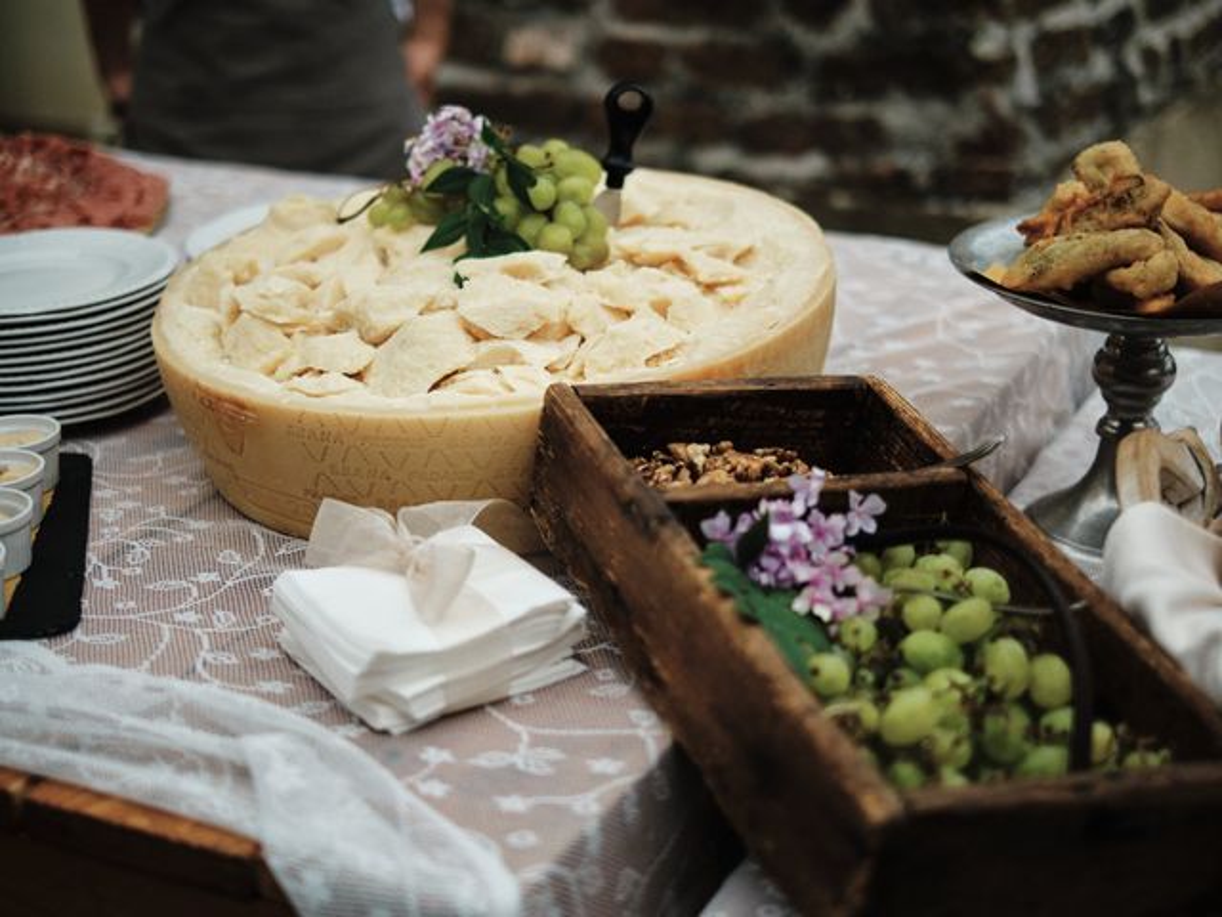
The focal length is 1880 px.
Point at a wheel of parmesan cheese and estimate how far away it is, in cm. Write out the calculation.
Pixel: (463, 342)
Edge pixels: (170, 400), (829, 268)
Apparent size = √((829 - 170)² + (400 - 268)²) = 672 px
True size ≈ 43.1 cm
Distance = focal length × true size / apparent size = 1880 × 43.1 / 672 = 120.6 cm
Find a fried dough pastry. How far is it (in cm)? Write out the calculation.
Pixel: (1079, 258)
Edge pixels: (1001, 279), (1161, 237)
Apparent size = √((1161 - 1001)² + (279 - 237)²) = 165 px
True size ≈ 9.8 cm
Distance = focal length × true size / apparent size = 1880 × 9.8 / 165 = 111.7 cm
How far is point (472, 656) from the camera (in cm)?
100.6
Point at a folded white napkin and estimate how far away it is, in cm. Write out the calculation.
Pixel: (421, 616)
Edge pixels: (272, 593), (577, 639)
Apparent size = √((577 - 272)² + (639 - 593)²) = 308 px
True size ≈ 16.8 cm
Distance = focal length × true size / apparent size = 1880 × 16.8 / 308 = 102.5 cm
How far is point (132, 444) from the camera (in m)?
1.332
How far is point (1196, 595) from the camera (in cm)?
97.6
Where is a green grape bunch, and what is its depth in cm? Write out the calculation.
Pixel: (957, 679)
Edge pixels: (842, 621), (1163, 763)
Apparent size = √((1163 - 842)² + (763 - 621)²) = 351 px
True size ≈ 17.3 cm
Distance = focal length × true size / apparent size = 1880 × 17.3 / 351 = 92.7 cm
